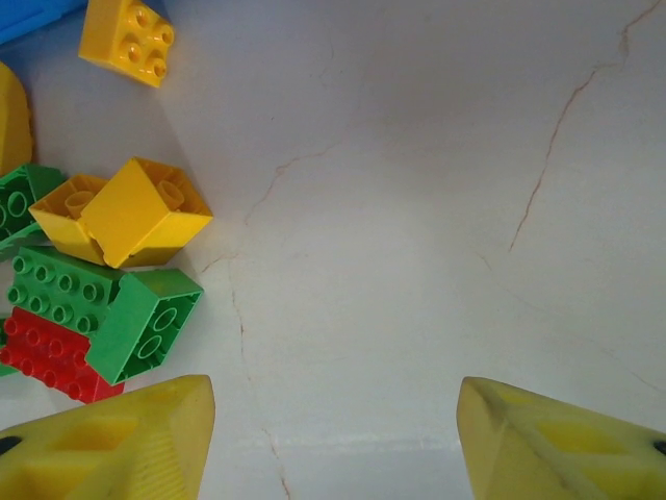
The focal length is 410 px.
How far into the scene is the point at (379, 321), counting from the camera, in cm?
17.2 centimetres.

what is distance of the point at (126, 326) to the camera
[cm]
17.4 centimetres.

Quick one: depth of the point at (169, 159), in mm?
204 millimetres.

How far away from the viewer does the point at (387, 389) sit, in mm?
171 millimetres.

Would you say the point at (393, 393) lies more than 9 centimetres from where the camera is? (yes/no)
Yes.

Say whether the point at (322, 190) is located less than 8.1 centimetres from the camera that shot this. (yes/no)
No.

